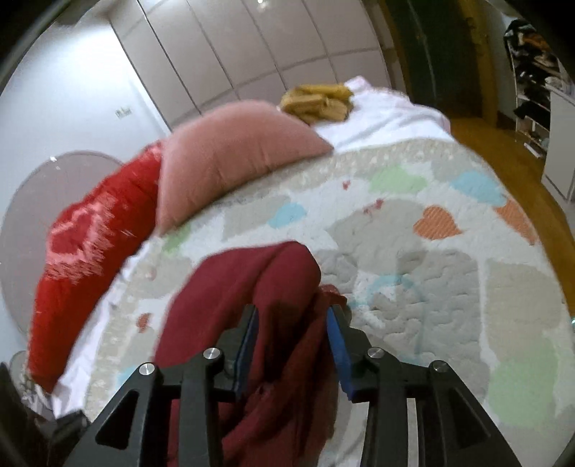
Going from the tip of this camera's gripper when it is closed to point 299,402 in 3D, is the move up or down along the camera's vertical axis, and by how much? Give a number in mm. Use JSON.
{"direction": "down", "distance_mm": 69}

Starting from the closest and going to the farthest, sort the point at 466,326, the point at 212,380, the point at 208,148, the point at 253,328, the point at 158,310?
the point at 212,380, the point at 253,328, the point at 466,326, the point at 158,310, the point at 208,148

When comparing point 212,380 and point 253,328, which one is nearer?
point 212,380

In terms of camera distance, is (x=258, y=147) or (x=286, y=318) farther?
(x=258, y=147)

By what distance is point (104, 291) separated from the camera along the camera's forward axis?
42.8 centimetres

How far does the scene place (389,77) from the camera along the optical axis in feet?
4.031

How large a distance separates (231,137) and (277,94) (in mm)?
1574

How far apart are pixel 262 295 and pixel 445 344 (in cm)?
16.1

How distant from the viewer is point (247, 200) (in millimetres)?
406

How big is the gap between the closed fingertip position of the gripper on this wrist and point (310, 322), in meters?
0.045

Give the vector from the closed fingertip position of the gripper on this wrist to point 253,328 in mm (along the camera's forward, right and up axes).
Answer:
(-28, -18, 1)

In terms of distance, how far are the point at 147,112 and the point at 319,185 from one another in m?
2.218

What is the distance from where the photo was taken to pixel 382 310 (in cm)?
19.1

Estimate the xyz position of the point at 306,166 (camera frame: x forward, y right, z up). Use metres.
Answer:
(0.422, 0.036, 0.177)

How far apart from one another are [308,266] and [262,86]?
1.923 meters

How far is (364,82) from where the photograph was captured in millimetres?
712

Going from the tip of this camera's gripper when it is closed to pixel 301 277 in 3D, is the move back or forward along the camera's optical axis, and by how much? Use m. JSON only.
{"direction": "forward", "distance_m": 0.039}

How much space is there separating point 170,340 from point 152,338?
163 mm

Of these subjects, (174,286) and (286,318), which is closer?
(286,318)

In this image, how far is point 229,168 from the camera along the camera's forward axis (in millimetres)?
408

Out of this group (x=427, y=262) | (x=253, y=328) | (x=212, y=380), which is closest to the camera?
(x=212, y=380)

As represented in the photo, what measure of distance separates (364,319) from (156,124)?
94.82 inches

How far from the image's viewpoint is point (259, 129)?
0.399 m

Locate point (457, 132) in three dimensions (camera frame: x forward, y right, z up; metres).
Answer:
(1.226, 1.400, 1.016)

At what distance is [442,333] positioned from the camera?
151 millimetres

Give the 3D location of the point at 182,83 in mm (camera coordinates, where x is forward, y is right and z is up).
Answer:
(1408, -982, 1573)

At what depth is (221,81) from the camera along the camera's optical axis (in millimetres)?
1418
